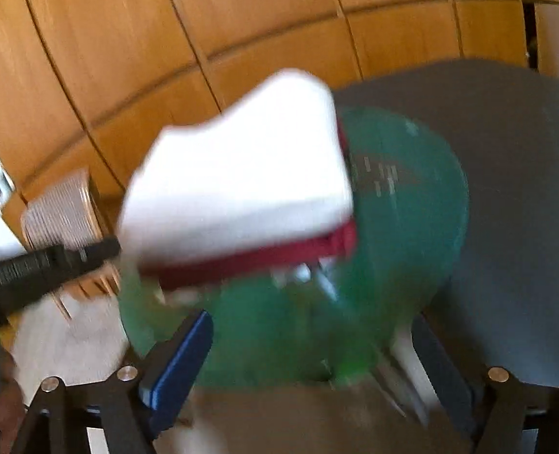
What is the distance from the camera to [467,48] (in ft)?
2.105

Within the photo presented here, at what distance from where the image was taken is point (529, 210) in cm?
20.5

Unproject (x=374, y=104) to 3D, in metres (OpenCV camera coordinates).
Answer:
(0.166, -0.222, 0.485)

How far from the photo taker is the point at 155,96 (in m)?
0.628

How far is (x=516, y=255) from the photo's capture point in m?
0.184

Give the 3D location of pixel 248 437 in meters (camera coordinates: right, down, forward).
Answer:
(-0.027, 0.150, 0.174)

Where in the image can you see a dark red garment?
(264, 260)

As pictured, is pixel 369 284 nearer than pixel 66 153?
Yes

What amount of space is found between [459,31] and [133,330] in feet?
3.296

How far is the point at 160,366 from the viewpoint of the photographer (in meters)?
0.077

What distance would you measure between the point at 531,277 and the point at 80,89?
0.886 metres

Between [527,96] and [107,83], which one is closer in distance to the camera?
[527,96]

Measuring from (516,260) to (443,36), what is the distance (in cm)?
76.1

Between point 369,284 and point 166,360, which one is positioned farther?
point 369,284

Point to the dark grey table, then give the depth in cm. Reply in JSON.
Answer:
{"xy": [555, 204], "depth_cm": 19.3}

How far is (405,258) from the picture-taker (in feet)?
0.757

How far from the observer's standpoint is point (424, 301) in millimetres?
197

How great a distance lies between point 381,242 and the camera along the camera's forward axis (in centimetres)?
25.4

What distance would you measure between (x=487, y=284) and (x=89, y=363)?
82.8cm
